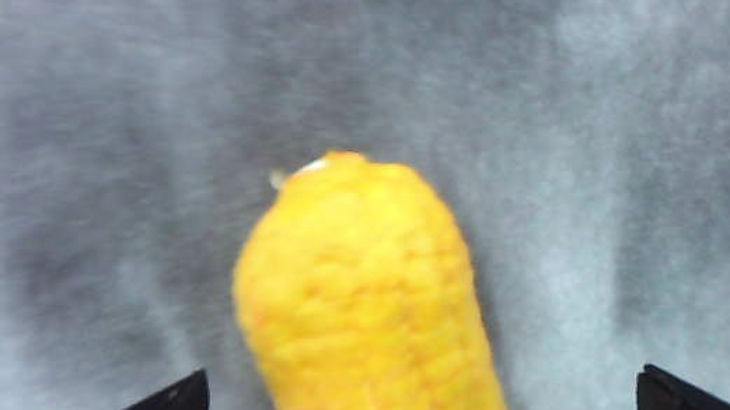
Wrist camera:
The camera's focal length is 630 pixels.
Give the straight-line distance between the yellow vegetable @ (x=360, y=322) and the tool tip. (Unit: centimetres)
Answer:
~2.9 cm
